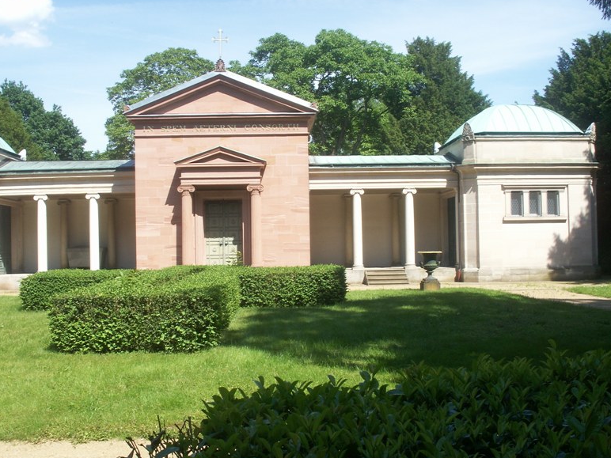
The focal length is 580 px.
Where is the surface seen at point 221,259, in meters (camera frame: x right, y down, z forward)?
(-3.33, 1.22, 22.73)

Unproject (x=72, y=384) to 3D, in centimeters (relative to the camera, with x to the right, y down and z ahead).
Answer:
(-306, 204, 754)

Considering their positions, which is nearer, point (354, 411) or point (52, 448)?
point (354, 411)

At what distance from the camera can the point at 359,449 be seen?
8.97 ft

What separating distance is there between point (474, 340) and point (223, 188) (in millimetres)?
14542

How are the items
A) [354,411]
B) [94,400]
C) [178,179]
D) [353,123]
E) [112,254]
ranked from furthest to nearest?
[353,123] → [112,254] → [178,179] → [94,400] → [354,411]

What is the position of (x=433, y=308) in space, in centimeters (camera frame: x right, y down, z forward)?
(319, 197, 1433)

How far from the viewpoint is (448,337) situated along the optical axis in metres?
10.3

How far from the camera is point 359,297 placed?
1768 centimetres

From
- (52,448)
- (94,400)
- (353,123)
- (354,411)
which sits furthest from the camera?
(353,123)

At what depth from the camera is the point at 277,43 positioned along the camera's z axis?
46773 mm

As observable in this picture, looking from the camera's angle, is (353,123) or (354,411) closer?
(354,411)

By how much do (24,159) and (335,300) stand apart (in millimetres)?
21374

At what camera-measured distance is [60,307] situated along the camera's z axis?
31.9ft

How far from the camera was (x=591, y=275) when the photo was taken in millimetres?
25398

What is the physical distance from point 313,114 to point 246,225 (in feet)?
16.6

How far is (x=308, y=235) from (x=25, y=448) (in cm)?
1707

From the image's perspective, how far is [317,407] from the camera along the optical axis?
329cm

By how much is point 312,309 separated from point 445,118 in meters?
36.0

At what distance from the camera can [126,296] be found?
982cm

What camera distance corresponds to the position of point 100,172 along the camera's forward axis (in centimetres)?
2555

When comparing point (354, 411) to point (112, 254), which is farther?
point (112, 254)

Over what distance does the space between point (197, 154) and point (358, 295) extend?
8.23 m
